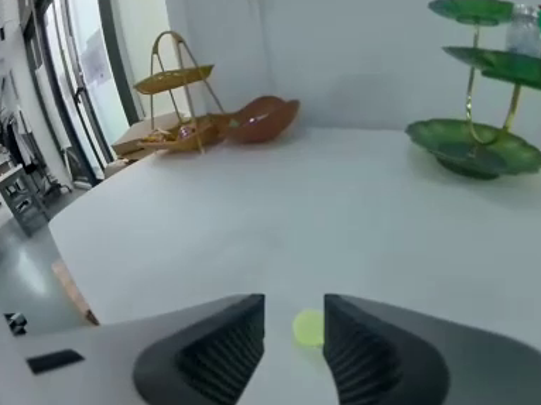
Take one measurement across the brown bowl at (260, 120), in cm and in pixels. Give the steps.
Actual size: about 19.3 cm
Edges: (227, 139), (298, 100)
Apparent size = sqrt((298 - 227)^2 + (139 - 100)^2) = 81 px
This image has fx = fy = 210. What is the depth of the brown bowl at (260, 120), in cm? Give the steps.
Depth = focal length * actual size / apparent size = 210 * 19.3 / 81 = 50.0 cm
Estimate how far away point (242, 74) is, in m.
0.693
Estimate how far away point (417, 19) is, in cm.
43.5
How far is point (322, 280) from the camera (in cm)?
19.0
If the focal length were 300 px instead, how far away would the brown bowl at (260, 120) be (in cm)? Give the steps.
Depth = focal length * actual size / apparent size = 300 * 19.3 / 81 = 71.5 cm
